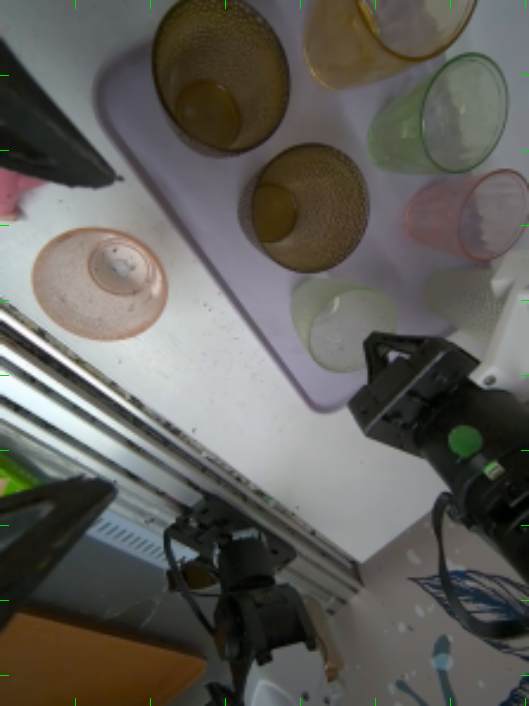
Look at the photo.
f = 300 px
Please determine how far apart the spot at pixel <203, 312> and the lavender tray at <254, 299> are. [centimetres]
That's roughly 5 cm.
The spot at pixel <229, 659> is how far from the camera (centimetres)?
Depth: 32 cm.
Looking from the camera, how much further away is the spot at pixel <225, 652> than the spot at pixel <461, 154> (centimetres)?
The spot at pixel <225, 652> is 9 cm farther back.
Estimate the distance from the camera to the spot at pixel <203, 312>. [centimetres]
It's about 30 cm away.
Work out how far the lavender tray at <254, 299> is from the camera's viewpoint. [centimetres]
About 30 cm.
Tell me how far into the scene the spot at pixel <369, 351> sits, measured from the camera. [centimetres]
It's about 25 cm away.
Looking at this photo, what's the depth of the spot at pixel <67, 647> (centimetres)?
Approximately 42 cm.
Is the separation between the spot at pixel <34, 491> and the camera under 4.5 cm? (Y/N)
N.
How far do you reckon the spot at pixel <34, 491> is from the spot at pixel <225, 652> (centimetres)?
About 34 cm.
